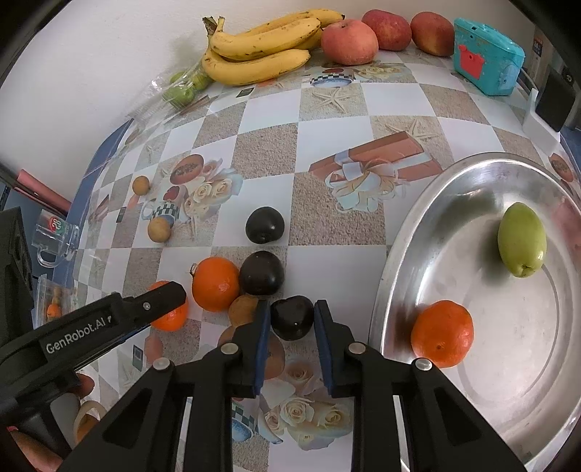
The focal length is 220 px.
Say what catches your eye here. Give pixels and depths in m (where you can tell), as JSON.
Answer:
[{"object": "worktop", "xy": [265, 145], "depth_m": 0.189}, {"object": "pale wall", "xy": [90, 73]}, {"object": "clear glass mug", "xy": [54, 236]}, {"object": "black block", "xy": [555, 98]}]

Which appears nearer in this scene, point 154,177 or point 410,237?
point 410,237

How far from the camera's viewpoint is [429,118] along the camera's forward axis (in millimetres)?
145

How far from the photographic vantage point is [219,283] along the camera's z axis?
0.429 ft

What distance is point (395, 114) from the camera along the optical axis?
0.156 m

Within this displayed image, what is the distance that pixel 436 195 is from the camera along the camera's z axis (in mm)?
99

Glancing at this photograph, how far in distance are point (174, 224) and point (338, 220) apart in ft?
0.512

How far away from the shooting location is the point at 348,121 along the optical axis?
0.169 metres

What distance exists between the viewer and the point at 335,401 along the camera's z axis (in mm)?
112

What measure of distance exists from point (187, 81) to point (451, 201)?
37.0cm

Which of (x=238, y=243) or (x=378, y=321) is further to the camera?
(x=238, y=243)

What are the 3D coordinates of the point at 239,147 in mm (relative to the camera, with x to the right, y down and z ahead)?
(-49, -101, 200)

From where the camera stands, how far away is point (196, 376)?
0.203 feet

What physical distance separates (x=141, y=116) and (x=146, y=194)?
0.232m

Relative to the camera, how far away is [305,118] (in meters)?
0.184

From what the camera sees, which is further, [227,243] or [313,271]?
[227,243]

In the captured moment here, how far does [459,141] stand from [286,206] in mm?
160

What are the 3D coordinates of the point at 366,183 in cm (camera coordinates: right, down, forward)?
(5.5, -4.7, 14.8)
